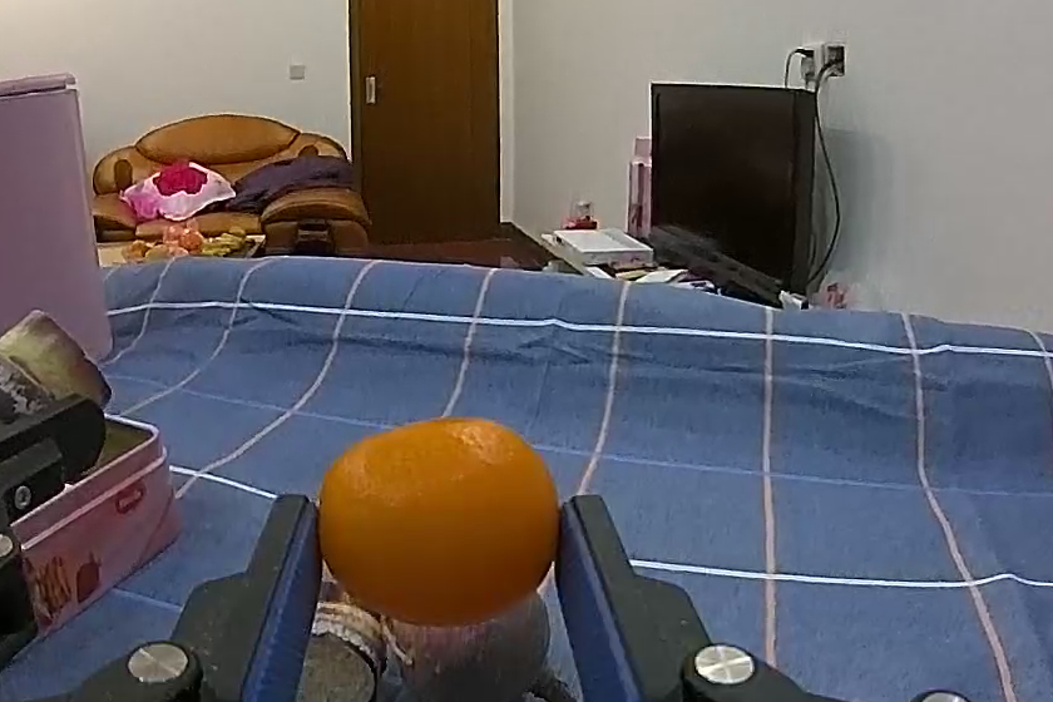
Considering only the image's vertical axis, the way the pink tin at (107, 525) lies from the tall pink kettle at (9, 226) is down.
Relative to the orange at (434, 514), the pink tin at (107, 525) is on the left in the image.
To get the orange at (434, 514) to the position of the tall pink kettle at (9, 226), move it in camera terms 11.3 in to the left, 3.5 in up and 14.0 in forward.
Pushing the pink tin at (107, 525) to the orange at (434, 514) moves it, in depth from the camera, closer
